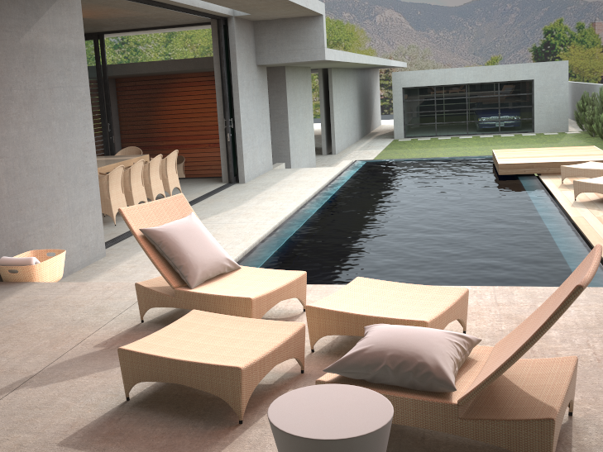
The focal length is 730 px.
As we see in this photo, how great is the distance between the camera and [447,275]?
7151 millimetres

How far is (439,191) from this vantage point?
12245 mm

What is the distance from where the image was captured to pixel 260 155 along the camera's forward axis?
15738 millimetres

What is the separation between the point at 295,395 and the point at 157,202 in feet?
9.30

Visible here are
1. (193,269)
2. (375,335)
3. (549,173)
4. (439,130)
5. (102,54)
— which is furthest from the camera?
(439,130)

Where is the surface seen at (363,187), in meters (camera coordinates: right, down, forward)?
(1.11, -0.70, 13.19)

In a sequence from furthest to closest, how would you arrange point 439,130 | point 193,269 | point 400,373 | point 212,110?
point 439,130 > point 212,110 > point 193,269 > point 400,373

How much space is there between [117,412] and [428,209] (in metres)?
7.52

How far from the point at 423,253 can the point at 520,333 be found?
4718 mm

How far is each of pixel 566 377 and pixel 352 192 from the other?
9.50m

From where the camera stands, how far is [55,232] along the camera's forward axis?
7629 mm

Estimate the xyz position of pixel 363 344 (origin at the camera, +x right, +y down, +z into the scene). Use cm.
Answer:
(28, 54, 337)

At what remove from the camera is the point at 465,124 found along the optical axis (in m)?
30.3

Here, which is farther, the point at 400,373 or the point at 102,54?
the point at 102,54

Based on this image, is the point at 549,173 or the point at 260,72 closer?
the point at 549,173

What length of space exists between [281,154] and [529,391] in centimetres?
1560

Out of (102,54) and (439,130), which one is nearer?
(102,54)

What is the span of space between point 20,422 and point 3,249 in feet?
11.2

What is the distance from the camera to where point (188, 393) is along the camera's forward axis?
396 centimetres

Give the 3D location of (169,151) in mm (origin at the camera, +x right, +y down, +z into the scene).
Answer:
(-3550, -2009, 19500)

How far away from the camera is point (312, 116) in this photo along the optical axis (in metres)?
21.4

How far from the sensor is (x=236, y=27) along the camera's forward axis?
46.3 feet

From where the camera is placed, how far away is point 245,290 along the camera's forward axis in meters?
4.89
